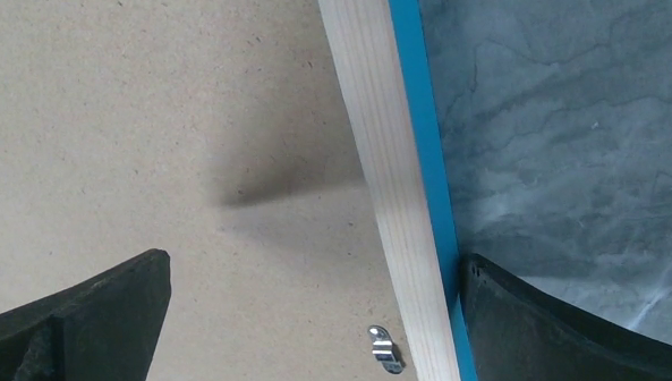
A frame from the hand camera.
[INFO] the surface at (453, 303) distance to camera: 0.144 meters
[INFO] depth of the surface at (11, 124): 0.193 meters
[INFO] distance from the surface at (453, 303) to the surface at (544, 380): 0.055 meters
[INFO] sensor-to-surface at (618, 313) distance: 0.142 meters
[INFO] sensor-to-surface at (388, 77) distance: 0.112 meters
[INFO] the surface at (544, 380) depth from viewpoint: 0.089 meters
